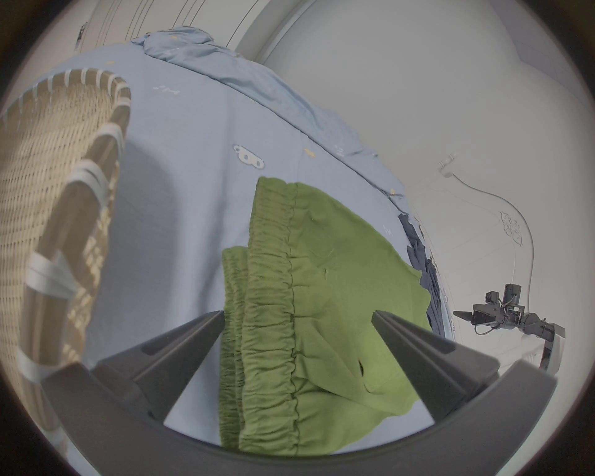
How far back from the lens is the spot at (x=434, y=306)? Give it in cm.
42.8 centimetres
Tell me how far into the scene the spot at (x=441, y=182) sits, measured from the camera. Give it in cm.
89.4 centimetres
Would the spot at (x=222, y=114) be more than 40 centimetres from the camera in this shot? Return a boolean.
False
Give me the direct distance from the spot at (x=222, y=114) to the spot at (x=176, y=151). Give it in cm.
14.6 centimetres
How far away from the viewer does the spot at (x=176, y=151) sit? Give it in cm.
13.2 centimetres
